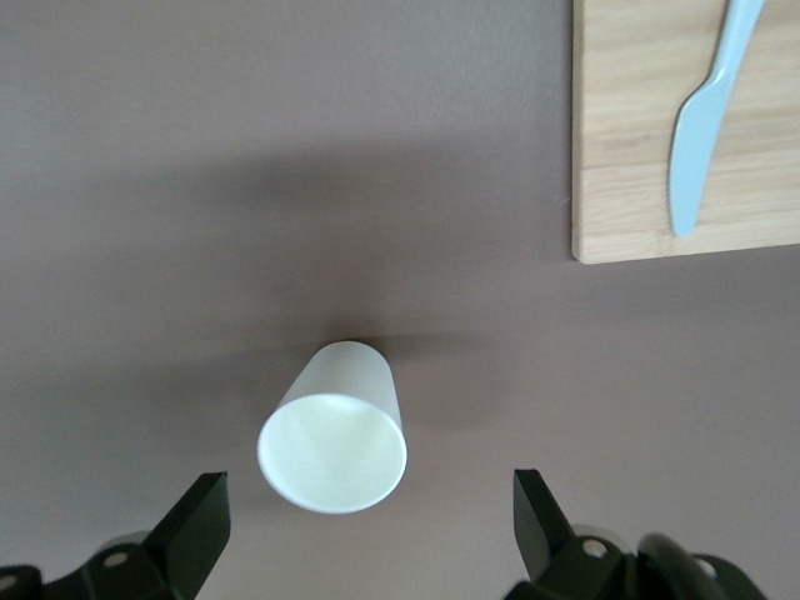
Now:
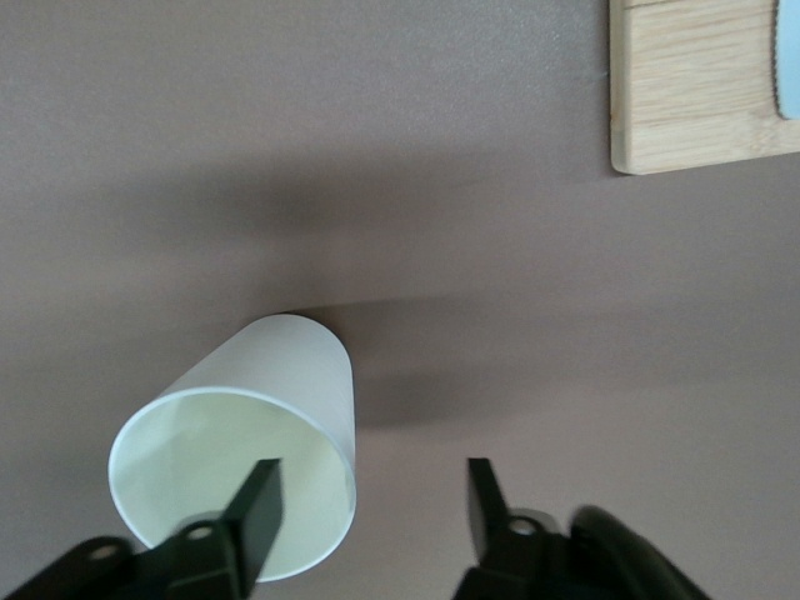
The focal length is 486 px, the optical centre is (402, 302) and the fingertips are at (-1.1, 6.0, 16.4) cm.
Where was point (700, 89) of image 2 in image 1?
[625, 216]
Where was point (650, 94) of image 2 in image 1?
[595, 217]
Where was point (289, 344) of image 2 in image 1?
[361, 364]
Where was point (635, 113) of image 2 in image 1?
[585, 228]
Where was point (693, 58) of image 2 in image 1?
[620, 198]
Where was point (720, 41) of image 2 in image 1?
[637, 190]
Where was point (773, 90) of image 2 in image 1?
[669, 219]
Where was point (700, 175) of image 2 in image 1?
[628, 262]
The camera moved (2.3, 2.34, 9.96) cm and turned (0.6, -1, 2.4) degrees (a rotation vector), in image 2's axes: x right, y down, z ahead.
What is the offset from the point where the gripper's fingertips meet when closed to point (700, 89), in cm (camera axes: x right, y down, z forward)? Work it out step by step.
Same point in image 1: (625, 216)
Lens distortion: small
With the camera's turn undone = (625, 216) rotated by (-0.6, 1, -2.4) degrees = (631, 211)
Parallax in y = 211 - 89 = 122 px
Pixels from centre = 211 - 302 = -91 px
Depth = (focal length * move down - pixels from centre * move ahead) / parallax = (486 * 2.34 - (-91) * 9.96) / 122 = (1137.24 - (-906.36)) / 122 = 2043.6 / 122 = 16.8 cm
Right of the camera: about 10.4 cm
Down from the camera: about -7.5 cm
From the fingertips = (right, down, depth) - fingertips = (10.4, -7.5, 16.8) - (-1.1, 6.0, 16.4) = (11.5, -13.5, 0.4) cm
Is that point where the fingertips would close? no
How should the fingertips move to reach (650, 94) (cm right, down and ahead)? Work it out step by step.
Same point in image 1: (595, 217)
Lens distortion: small
With the camera's turn undone = (595, 217) rotated by (-0.6, 1, -2.4) degrees = (601, 213)
Parallax in y = 213 - 94 = 119 px
Pixels from centre = 213 - 302 = -89 px
Depth = (focal length * move down - pixels from centre * move ahead) / parallax = (486 * 2.34 - (-89) * 9.96) / 119 = (1137.24 - (-886.44)) / 119 = 2023.68 / 119 = 17.0 cm
Right of the camera = (x - centre x) * depth / focal length = (650 - 402) * 17.0 / 486 = 8.7 cm
Down from the camera = (y - centre y) * depth / focal length = (94 - 302) * 17.0 / 486 = -7.3 cm
From the fingertips = (right, down, depth) - fingertips = (8.7, -7.3, 17.0) - (-1.1, 6.0, 16.4) = (9.8, -13.3, 0.6) cm
Is that point where the fingertips would close? no
